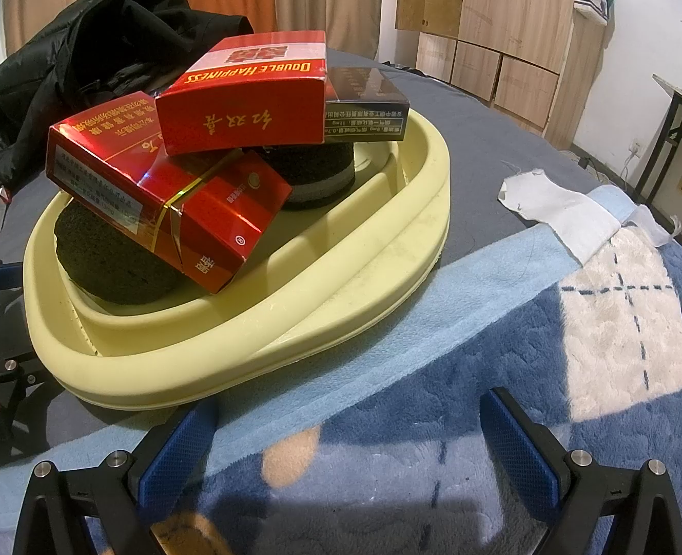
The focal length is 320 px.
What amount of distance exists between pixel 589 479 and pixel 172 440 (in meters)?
0.112

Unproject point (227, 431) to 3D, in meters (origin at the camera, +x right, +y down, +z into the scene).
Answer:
(-0.040, 0.052, 0.096)

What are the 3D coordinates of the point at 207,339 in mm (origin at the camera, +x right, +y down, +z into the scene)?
(-36, 16, 80)

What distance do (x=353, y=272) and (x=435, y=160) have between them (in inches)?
2.57

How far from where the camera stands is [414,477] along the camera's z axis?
3.35 inches

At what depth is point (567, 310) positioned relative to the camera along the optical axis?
0.120m

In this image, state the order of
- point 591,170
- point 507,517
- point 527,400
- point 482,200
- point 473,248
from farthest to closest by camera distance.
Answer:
point 591,170 → point 482,200 → point 473,248 → point 527,400 → point 507,517

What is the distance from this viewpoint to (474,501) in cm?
7.7

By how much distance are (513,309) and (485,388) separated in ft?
0.131

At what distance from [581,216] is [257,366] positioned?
0.202m

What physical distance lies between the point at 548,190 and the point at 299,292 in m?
0.192

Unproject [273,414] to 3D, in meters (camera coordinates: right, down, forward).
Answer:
(-0.023, 0.046, 0.100)

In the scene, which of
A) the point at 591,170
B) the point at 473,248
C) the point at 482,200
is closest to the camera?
the point at 473,248

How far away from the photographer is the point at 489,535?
6.8 centimetres

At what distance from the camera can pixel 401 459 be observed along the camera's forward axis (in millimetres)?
90

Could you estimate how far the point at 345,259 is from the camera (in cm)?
9.3

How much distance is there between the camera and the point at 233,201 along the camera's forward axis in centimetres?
9.7

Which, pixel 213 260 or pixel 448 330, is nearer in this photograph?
pixel 213 260

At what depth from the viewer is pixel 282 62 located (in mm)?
84

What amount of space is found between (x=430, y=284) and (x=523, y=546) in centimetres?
11.0

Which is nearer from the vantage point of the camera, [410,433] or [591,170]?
[410,433]

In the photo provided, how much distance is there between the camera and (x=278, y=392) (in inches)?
4.09

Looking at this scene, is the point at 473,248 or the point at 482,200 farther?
the point at 482,200
